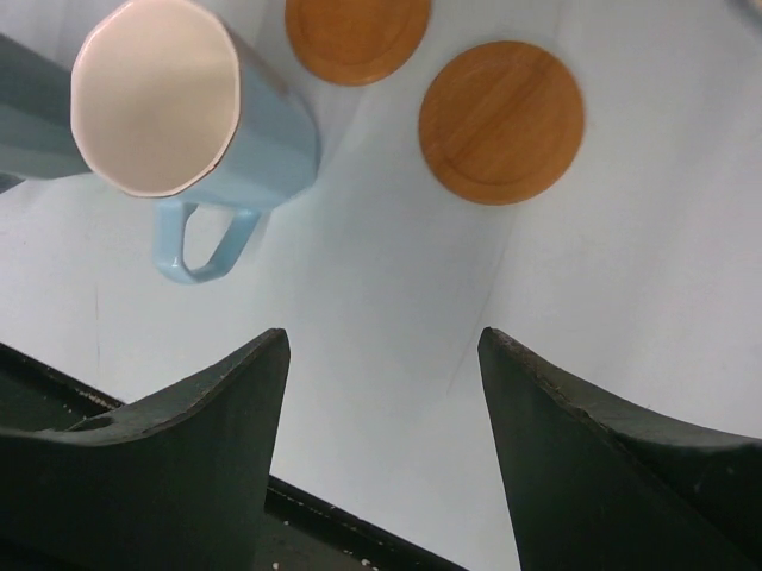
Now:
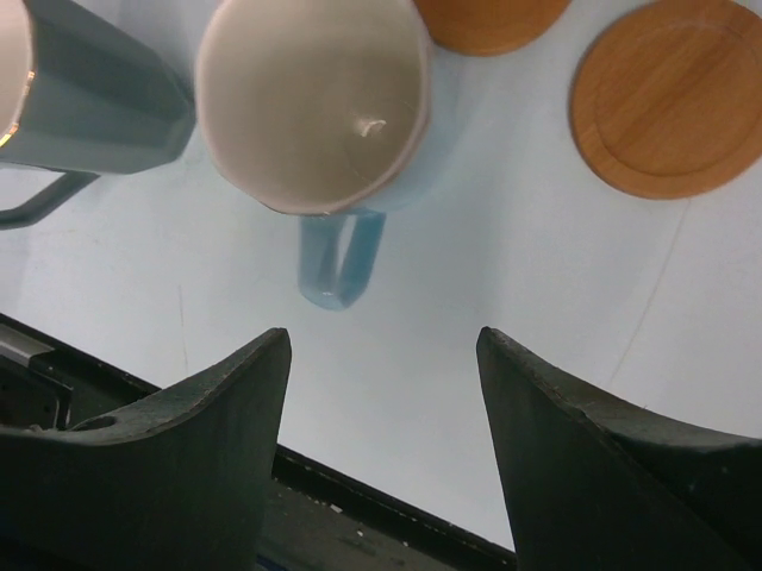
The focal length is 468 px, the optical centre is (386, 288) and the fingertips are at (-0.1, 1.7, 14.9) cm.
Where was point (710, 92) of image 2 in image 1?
[525, 116]
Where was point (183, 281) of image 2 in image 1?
[101, 279]
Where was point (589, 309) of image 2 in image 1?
[438, 303]
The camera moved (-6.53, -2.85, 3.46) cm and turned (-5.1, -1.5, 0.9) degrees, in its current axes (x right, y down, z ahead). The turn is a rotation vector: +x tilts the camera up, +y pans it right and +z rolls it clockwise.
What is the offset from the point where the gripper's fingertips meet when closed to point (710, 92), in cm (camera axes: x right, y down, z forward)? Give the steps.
In image 1: (525, 116)
Lens distortion: small
With the camera's turn undone = (525, 116) rotated by (5.1, 1.5, -0.9) degrees = (541, 63)
Parallax in x = 541 - 710 = -169 px
Pixels from centre = 541 - 386 = 155 px
Depth = (focal length * move right - pixels from centre * move ahead) / parallax = (468 * (-6.53) - 155 * 3.46) / (-169) = (-3056.04 - 536.3) / (-169) = -3592.34 / (-169) = 21.3 cm
Right of the camera ≈ 15.0 cm
Down from the camera ≈ -9.1 cm
From the fingertips = (right, down, depth) - fingertips = (15.0, -9.1, 21.3) - (-0.1, 1.7, 14.9) = (15.1, -10.8, 6.4) cm
Between the fingers? no
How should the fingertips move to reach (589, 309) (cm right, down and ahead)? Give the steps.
In image 1: (438, 303)
Lens distortion: small
With the camera's turn undone = (438, 303) rotated by (5.1, 1.5, -0.9) degrees = (450, 260)
Parallax in x = 450 - 589 = -139 px
Pixels from centre = 450 - 386 = 64 px
Depth = (focal length * move right - pixels from centre * move ahead) / parallax = (468 * (-6.53) - 64 * 3.46) / (-139) = (-3056.04 - 221.44) / (-139) = -3277.48 / (-139) = 23.6 cm
Right of the camera ≈ 10.4 cm
Down from the camera ≈ 1.1 cm
From the fingertips = (right, down, depth) - fingertips = (10.4, 1.1, 23.6) - (-0.1, 1.7, 14.9) = (10.5, -0.6, 8.7) cm
Between the fingers? no
